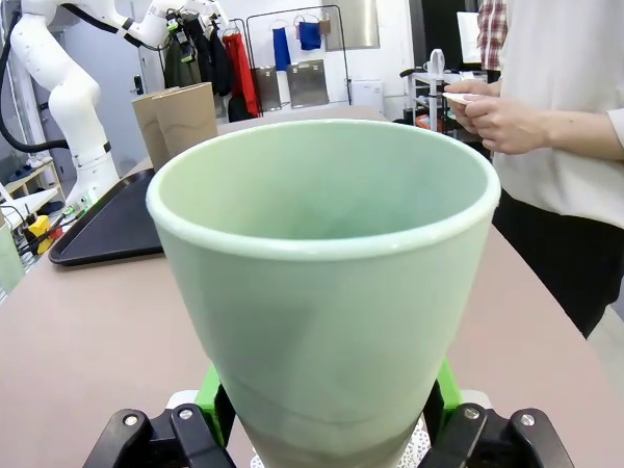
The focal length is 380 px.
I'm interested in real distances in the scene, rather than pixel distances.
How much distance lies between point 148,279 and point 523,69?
2.001 ft

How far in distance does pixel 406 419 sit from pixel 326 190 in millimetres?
75

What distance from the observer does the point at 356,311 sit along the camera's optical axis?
0.06 metres

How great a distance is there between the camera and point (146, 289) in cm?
34.5

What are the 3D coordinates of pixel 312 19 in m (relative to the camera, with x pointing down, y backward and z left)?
(-2.325, -3.615, 0.007)

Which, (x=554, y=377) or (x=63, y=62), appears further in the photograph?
(x=63, y=62)

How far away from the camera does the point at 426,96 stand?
315.0 cm

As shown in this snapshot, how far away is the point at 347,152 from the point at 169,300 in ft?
0.87

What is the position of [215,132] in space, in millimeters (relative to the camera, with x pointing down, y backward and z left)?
(-146, -514, 138)

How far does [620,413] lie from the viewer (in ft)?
0.50

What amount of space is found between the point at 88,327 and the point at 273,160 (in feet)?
0.95

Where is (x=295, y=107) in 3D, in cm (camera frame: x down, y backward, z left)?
(-143.8, -411.7, 18.7)

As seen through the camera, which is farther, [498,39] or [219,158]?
[498,39]

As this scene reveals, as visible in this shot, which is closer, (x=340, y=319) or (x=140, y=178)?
(x=340, y=319)

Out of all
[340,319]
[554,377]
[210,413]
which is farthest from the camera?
[554,377]

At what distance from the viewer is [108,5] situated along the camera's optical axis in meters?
0.82

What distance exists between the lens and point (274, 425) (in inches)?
3.51

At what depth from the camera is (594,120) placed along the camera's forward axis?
1.224ft

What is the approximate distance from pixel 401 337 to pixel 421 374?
0.067 ft

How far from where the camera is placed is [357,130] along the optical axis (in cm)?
11.5

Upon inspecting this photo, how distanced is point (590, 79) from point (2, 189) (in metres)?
1.65

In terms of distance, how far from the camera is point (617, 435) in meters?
0.14

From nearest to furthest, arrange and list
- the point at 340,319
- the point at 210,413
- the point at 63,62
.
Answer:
1. the point at 340,319
2. the point at 210,413
3. the point at 63,62
